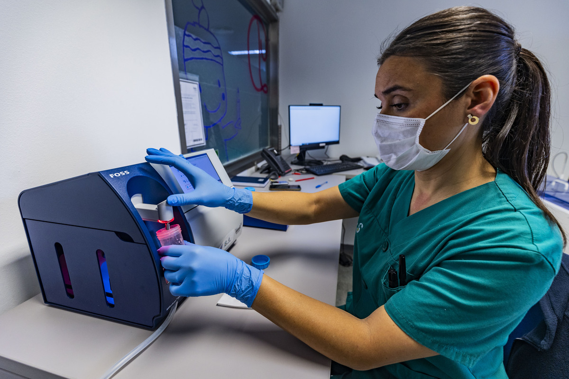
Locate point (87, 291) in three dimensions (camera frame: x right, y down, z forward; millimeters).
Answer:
(-451, 232, 586)

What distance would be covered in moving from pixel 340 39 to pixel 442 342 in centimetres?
251

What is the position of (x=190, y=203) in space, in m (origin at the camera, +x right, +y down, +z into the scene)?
(-0.25, 0.04, 0.68)

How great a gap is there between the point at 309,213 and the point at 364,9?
2.17 m

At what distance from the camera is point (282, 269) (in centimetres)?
83

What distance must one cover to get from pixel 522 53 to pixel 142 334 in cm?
111

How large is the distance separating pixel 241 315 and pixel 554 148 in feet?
9.61

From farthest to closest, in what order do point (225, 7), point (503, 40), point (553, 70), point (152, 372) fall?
point (553, 70), point (225, 7), point (503, 40), point (152, 372)

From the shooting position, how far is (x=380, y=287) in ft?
2.25

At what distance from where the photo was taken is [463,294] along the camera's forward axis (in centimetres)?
47

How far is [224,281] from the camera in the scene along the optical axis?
57 centimetres

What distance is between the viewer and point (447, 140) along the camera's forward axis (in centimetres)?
62

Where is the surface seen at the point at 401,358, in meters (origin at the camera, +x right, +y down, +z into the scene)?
(0.23, 0.33, 0.50)

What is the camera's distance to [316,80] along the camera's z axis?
8.20 feet

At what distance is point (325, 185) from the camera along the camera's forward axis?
170 centimetres

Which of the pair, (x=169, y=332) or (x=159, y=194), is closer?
(x=169, y=332)

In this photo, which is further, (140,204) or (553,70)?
(553,70)

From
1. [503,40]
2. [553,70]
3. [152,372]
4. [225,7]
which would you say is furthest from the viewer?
[553,70]

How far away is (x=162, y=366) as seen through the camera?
1.65ft

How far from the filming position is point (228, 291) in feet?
1.90

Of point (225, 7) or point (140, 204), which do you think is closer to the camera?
point (140, 204)

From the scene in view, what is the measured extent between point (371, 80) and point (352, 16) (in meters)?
0.57

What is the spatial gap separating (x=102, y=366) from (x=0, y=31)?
733 mm
